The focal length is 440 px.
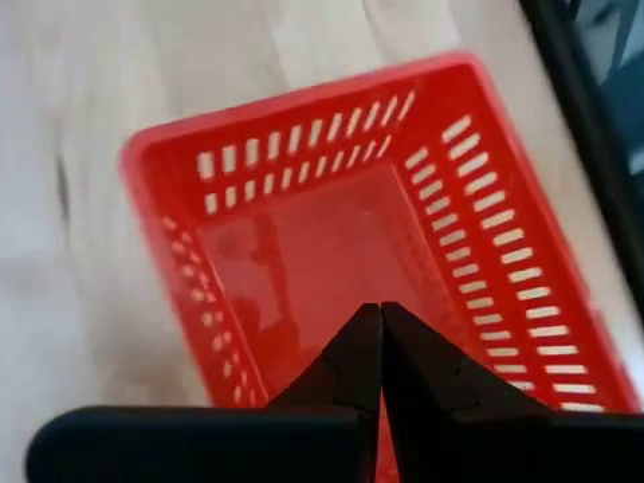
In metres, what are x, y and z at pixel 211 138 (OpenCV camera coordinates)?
(-0.030, -0.028, 0.120)

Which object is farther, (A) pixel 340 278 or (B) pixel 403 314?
(A) pixel 340 278

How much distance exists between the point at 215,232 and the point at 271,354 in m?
0.051

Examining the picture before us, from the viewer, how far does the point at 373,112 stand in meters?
0.148

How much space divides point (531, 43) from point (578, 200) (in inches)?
3.71

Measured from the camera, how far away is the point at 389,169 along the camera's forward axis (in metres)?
0.196

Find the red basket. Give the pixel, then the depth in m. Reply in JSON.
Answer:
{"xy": [346, 228], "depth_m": 0.186}

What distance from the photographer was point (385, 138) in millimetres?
173

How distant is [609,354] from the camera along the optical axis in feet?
0.473

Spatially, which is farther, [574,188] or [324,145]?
[574,188]

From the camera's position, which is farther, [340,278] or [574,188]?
[574,188]

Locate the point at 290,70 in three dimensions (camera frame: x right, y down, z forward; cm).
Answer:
(-1.4, -7.7, 19.6)

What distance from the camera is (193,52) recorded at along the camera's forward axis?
0.609ft

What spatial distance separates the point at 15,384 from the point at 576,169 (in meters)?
0.269

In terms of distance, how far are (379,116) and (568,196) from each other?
5.26 inches

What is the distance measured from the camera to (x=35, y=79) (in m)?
0.166

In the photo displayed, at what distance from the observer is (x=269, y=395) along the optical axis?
164 mm

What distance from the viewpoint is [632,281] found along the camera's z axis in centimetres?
22.6
